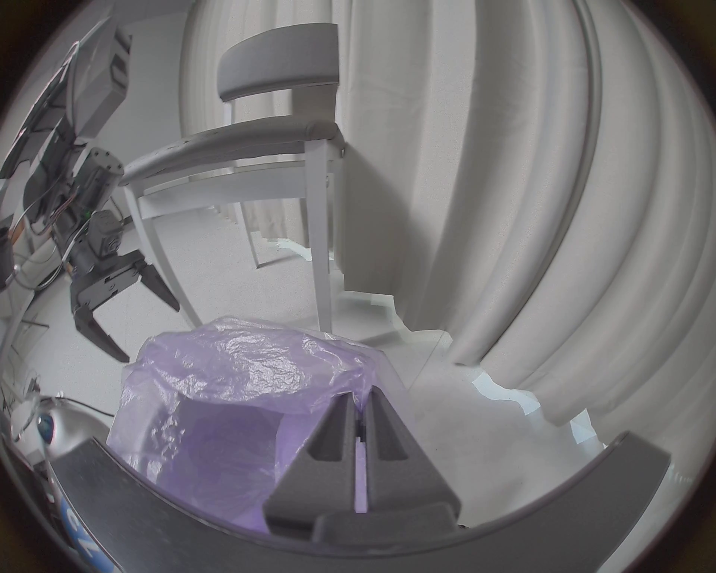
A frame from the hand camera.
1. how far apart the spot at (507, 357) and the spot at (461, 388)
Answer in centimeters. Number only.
12.7
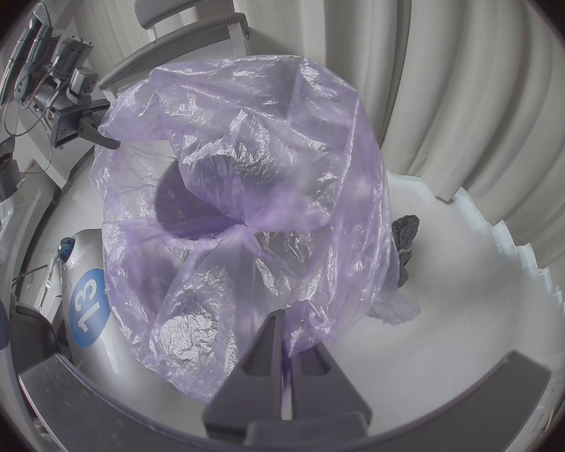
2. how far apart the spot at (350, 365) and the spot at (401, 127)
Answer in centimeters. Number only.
55.3
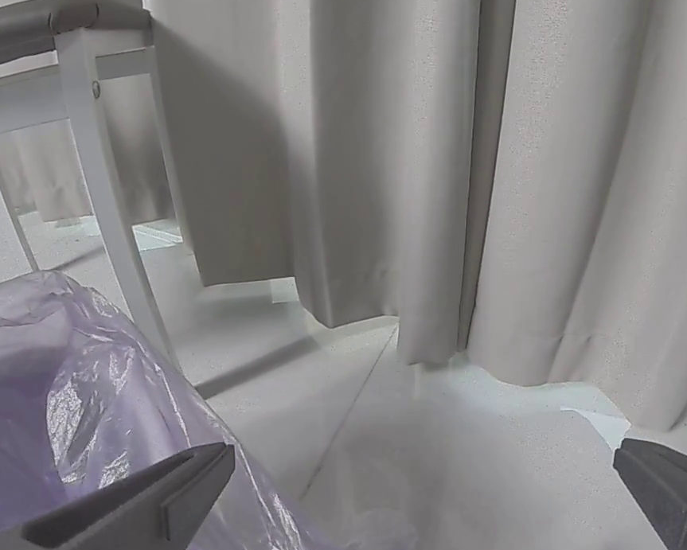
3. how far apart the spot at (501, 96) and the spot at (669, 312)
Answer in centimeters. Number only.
25.9
